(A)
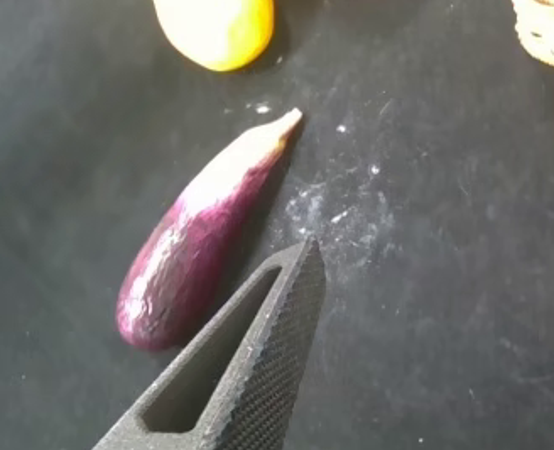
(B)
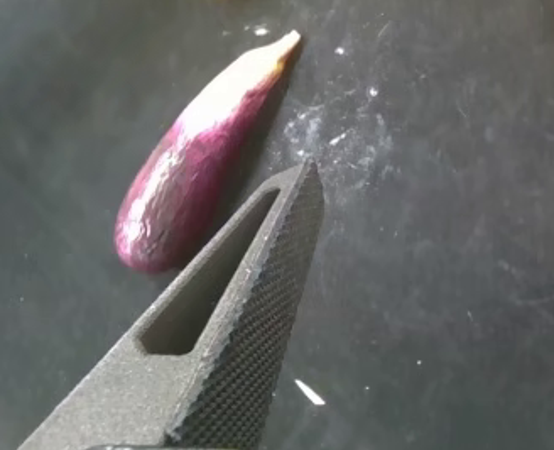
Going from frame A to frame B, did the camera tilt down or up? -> down
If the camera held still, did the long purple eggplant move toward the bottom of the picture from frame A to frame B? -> no
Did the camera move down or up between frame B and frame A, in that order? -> up
